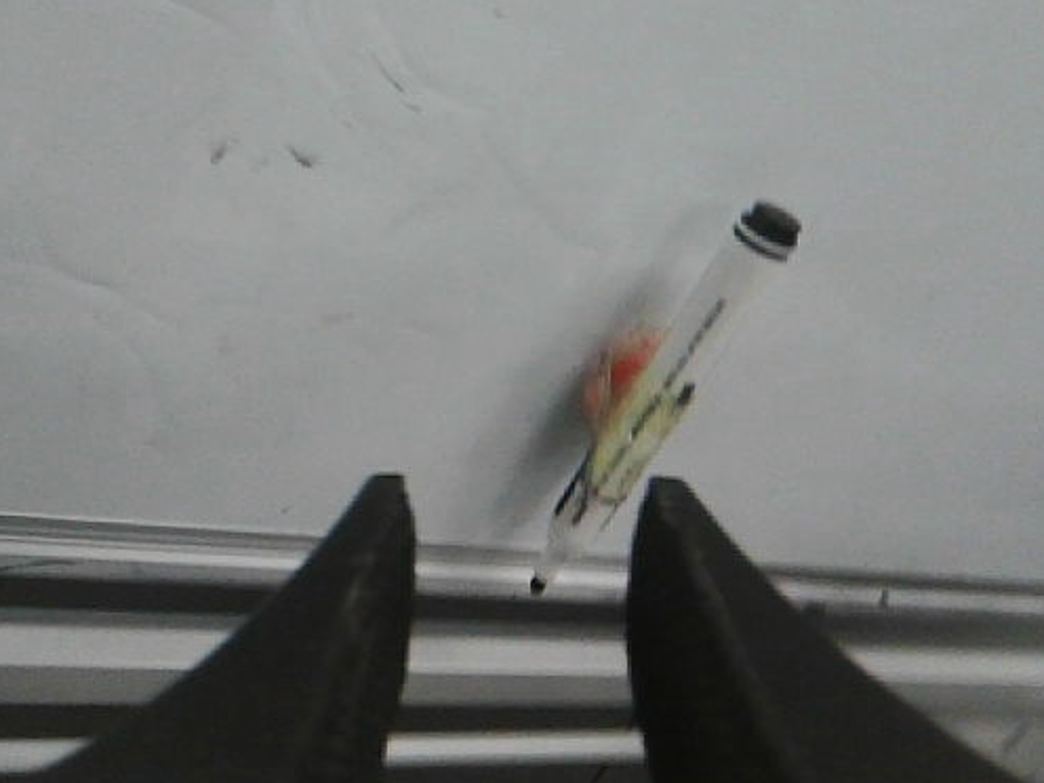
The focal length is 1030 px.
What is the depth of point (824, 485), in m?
0.34
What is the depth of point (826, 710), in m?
0.07
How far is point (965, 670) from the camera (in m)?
0.43
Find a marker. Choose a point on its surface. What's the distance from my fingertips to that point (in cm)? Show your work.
Where the fingertips would meet: at (528, 550), depth ~ 11.6 cm
Marker: at (763, 243), depth ~ 25.0 cm
Ahead = object depth - fingertip depth = 25.0 - 11.6 = 13.4 cm
Right of the fingertips ~ 5.6 cm
Down from the fingertips ~ -3.6 cm
Distance = sqrt(ahead**2 + right**2 + down**2) = sqrt(13.4**2 + 5.6**2 + (-3.6)**2) = 15.0 cm
